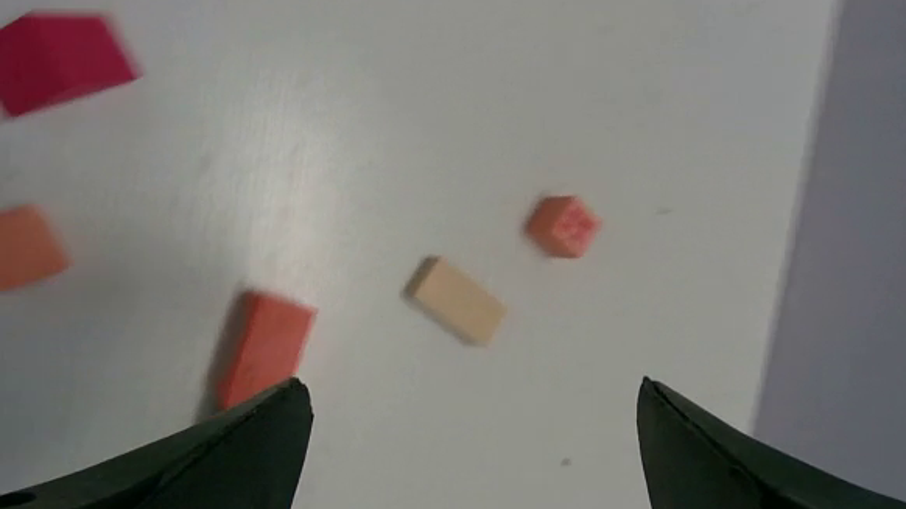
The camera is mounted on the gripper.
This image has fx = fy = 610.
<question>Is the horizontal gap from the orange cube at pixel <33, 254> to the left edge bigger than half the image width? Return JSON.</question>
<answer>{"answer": "no"}</answer>
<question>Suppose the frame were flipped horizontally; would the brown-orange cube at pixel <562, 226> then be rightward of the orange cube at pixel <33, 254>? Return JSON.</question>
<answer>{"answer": "no"}</answer>
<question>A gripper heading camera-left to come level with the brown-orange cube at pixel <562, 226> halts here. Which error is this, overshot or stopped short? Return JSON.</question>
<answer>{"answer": "overshot"}</answer>
